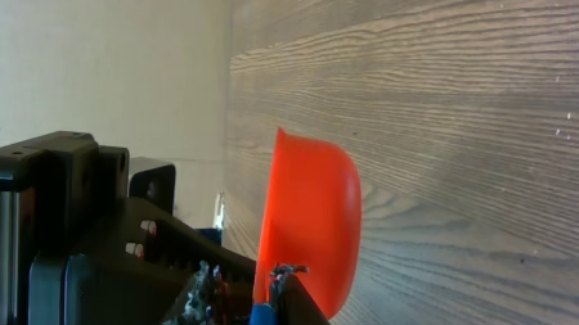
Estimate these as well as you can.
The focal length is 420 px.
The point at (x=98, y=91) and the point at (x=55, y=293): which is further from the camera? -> The point at (x=98, y=91).
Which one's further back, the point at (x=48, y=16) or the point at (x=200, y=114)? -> The point at (x=200, y=114).
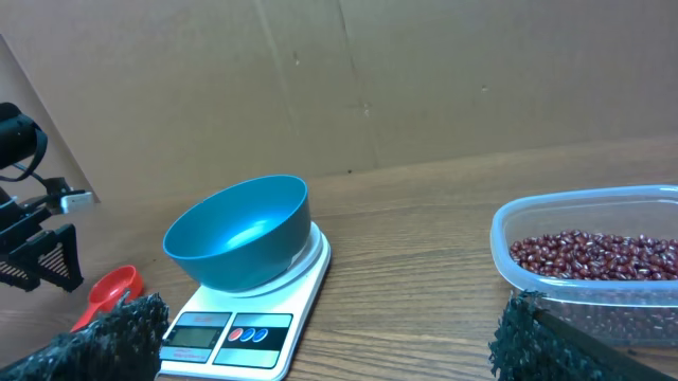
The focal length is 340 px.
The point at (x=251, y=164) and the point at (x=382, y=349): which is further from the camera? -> The point at (x=251, y=164).
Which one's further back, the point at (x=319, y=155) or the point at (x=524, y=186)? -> The point at (x=319, y=155).
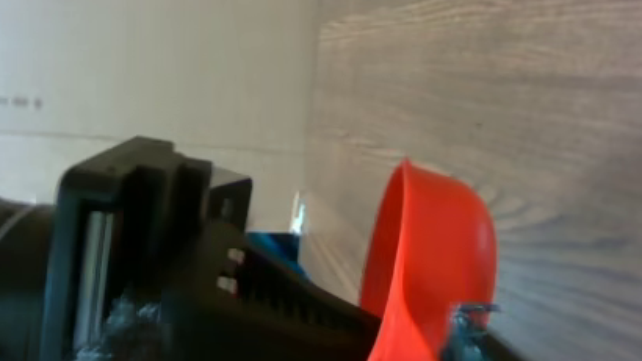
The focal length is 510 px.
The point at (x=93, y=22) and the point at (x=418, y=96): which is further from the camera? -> The point at (x=93, y=22).
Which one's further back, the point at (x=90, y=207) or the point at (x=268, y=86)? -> The point at (x=268, y=86).
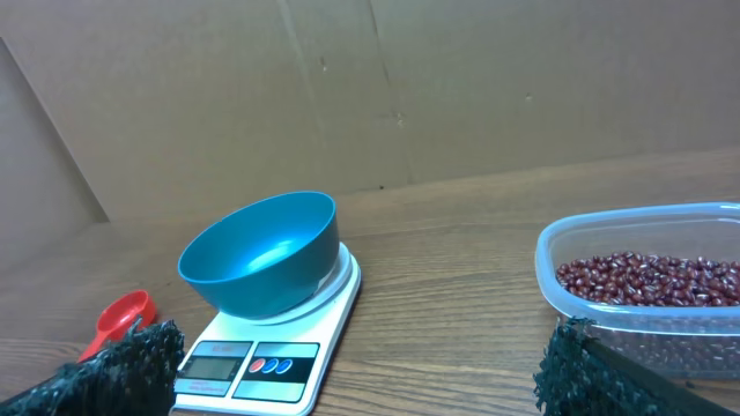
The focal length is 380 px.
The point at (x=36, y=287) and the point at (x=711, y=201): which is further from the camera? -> The point at (x=36, y=287).
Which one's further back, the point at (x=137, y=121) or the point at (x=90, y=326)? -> The point at (x=137, y=121).
